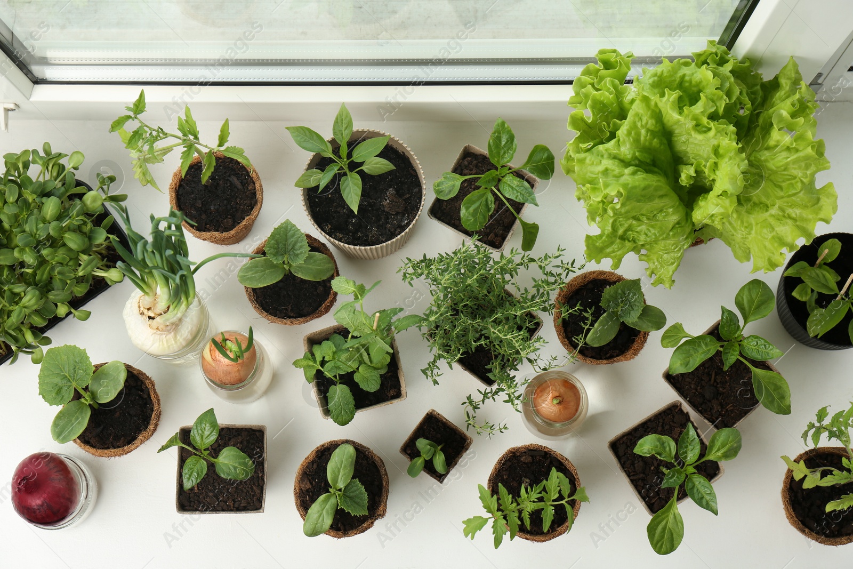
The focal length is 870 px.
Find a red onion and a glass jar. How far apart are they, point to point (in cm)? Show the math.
Red onion: pixel (45, 489), depth ≈ 75.9 cm
Glass jar: pixel (249, 383), depth ≈ 78.5 cm
Offset in the image plane ≈ 19.4 cm
Depth offset = 78.5 − 75.9 = 2.6 cm
Straight-line distance = √(offset in the image plane² + depth offset²) = √(19.4² + 2.6²) = 19.6 cm
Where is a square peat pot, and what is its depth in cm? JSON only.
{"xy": [723, 393], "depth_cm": 79.3}
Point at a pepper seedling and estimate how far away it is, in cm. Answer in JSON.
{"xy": [735, 345], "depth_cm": 74.0}
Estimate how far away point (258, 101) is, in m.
0.801
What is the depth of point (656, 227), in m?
0.692
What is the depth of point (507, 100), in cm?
79.9
